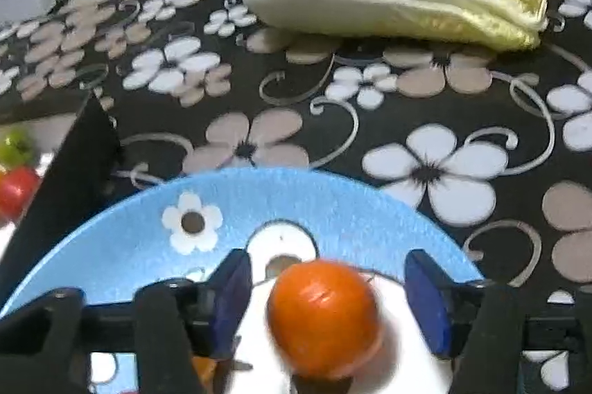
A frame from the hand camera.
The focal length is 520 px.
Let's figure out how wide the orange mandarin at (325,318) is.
around 32 mm
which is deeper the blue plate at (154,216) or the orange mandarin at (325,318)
the blue plate
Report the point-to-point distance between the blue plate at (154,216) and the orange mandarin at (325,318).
around 120 mm
